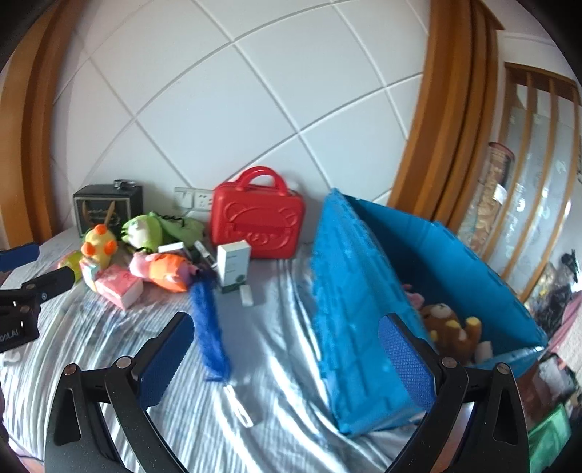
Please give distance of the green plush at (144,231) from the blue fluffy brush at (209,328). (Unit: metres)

Roughly 0.311 metres

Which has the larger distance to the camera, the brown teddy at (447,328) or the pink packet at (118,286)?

The pink packet

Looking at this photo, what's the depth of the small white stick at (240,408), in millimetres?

Roughly 322 millimetres

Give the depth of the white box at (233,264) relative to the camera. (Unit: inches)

Roughly 21.6 inches

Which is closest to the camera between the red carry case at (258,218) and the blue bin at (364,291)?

The blue bin

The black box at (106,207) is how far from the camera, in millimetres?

Roughly 569 millimetres

